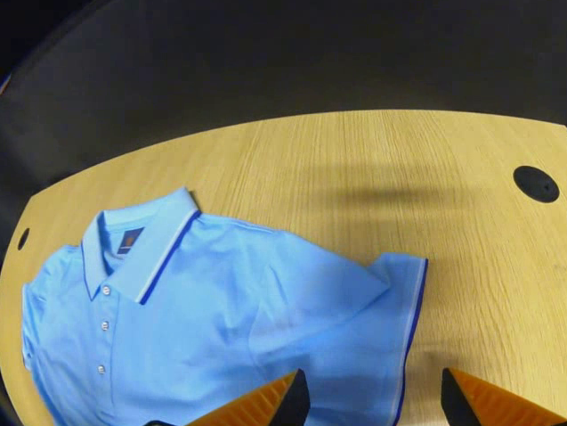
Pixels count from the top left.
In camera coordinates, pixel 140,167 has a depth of 36.0 centimeters.
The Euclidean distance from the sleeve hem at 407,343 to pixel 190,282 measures 16.1 centimeters.
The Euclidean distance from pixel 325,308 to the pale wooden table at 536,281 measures 15.7 centimeters.
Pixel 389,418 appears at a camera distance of 11.5 centimeters.
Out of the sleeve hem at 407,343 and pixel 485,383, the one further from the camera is the sleeve hem at 407,343.
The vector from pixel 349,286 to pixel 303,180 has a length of 12.1 centimeters.
